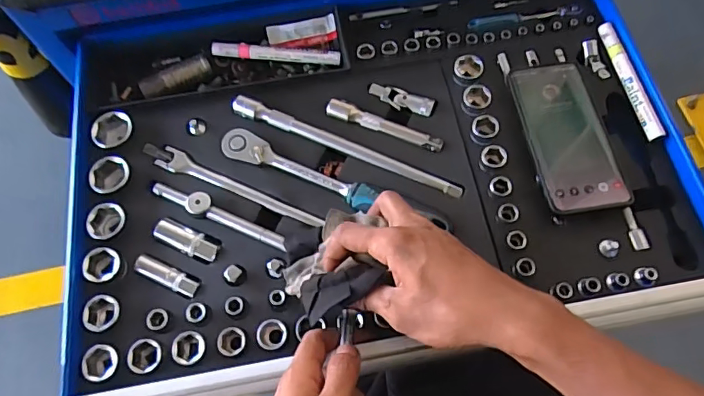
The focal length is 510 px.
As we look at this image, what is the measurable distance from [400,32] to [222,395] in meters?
0.40

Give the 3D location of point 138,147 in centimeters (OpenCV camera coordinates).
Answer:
(-21.6, -5.1, 51.8)

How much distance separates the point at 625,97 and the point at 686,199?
0.11 metres

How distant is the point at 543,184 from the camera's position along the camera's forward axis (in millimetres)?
468

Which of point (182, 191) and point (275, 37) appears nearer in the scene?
point (182, 191)

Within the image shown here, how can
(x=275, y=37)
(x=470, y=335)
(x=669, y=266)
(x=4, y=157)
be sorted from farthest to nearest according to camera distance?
(x=4, y=157) → (x=275, y=37) → (x=669, y=266) → (x=470, y=335)

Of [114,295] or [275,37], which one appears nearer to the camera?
[114,295]

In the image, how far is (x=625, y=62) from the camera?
50.3 centimetres

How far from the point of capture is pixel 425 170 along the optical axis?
49.3cm

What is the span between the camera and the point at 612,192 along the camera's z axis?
45.8 cm

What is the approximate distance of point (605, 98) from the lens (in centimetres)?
50.0

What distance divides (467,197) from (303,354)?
21.2 centimetres

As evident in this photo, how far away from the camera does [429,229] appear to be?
37.2 cm

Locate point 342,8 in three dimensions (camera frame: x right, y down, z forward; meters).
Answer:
(-0.010, -0.210, 0.565)

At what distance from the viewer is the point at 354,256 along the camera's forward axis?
1.295ft

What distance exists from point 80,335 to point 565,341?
38.6 cm

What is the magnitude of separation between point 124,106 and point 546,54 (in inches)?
17.31

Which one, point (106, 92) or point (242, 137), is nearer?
point (242, 137)

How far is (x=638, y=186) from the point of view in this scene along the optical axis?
0.47 meters

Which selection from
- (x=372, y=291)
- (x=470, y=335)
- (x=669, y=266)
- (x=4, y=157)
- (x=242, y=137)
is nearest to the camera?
(x=470, y=335)

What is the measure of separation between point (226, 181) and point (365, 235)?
0.607 ft

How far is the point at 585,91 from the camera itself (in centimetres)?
49.7

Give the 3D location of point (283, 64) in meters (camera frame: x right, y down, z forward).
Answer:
(-0.075, -0.148, 0.564)
